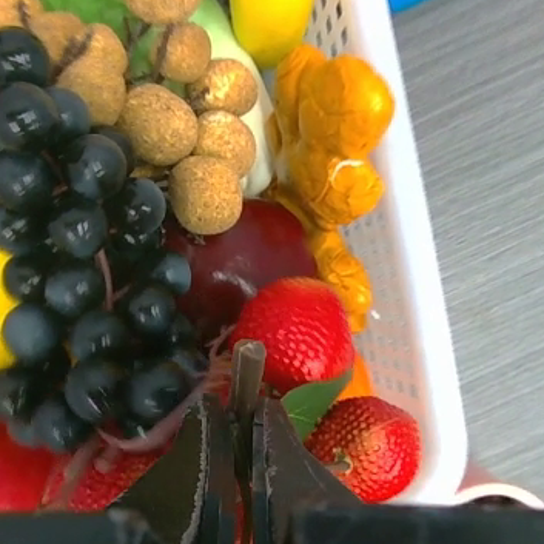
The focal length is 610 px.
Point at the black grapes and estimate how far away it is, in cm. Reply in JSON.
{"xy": [68, 270], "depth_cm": 18.0}
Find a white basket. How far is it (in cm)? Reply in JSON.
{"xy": [419, 316], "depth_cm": 23.4}
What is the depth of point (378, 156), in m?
0.228
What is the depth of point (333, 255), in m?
0.257
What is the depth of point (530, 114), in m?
0.320
